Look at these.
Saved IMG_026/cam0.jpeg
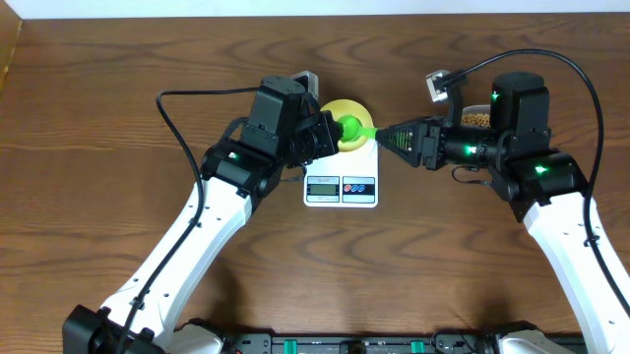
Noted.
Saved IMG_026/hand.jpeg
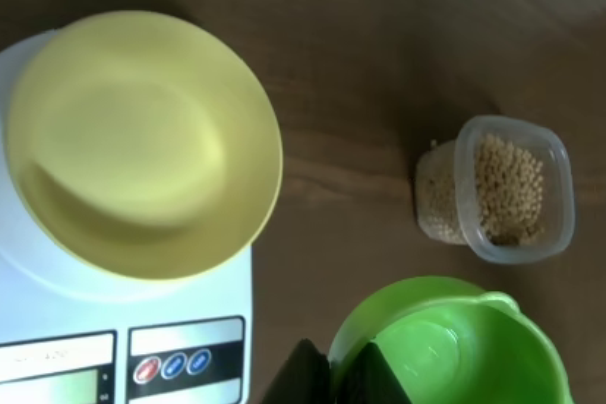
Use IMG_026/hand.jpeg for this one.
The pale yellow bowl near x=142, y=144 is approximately 11.8 centimeters in width.
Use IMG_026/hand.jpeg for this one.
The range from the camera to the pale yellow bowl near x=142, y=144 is 24.1 centimeters.
